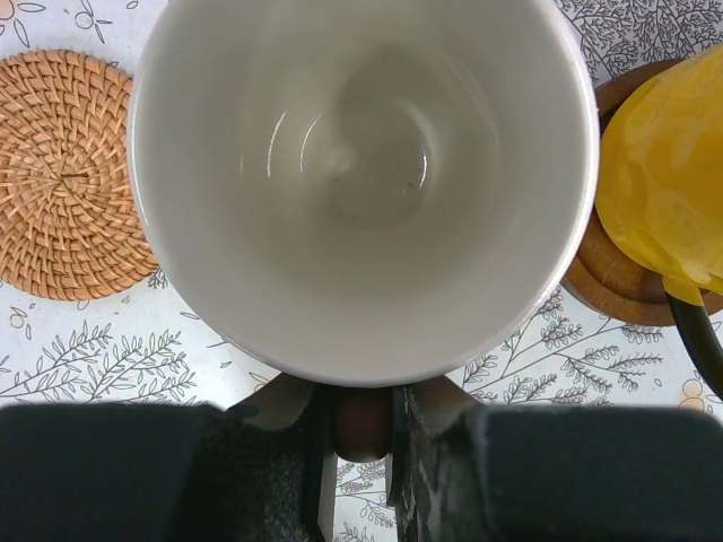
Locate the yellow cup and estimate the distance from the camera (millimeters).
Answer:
(661,169), 133 millimeters

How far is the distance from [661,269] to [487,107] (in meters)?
0.106

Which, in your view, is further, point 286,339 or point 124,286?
point 124,286

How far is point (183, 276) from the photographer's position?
0.084 m

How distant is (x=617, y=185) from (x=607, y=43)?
0.228 feet

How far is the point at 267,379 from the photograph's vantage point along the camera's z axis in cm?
19.7

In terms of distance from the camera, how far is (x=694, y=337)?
160 millimetres

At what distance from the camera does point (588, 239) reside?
0.181 metres

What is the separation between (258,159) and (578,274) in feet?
0.456

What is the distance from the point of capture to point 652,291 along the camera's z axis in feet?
0.612

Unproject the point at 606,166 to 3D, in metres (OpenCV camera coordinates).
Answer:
(0.090, -0.041, 0.165)

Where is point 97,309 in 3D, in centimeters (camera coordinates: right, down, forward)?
(-11.6, 1.5, 19.0)

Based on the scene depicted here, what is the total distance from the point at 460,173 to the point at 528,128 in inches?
1.33

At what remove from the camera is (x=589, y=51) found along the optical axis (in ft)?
0.597

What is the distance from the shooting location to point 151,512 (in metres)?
0.029

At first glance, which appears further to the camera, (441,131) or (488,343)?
(441,131)

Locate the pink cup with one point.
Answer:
[362,169]

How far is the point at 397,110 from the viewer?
14.4 cm

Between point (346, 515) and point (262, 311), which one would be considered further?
point (346, 515)

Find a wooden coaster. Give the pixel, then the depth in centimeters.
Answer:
[610, 282], 18.6 centimeters
